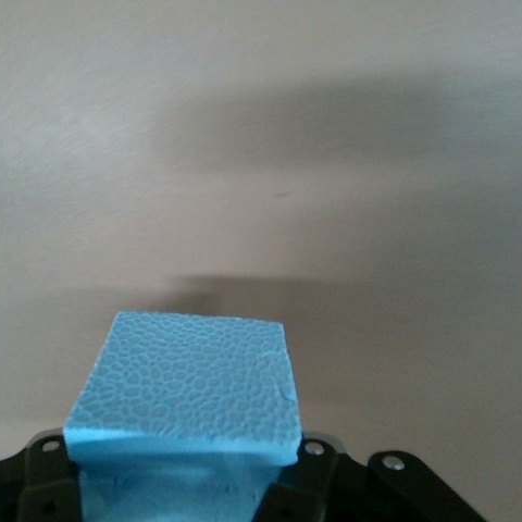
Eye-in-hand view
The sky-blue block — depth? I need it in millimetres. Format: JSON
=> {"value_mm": 115}
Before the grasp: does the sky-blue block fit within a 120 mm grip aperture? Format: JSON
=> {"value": true}
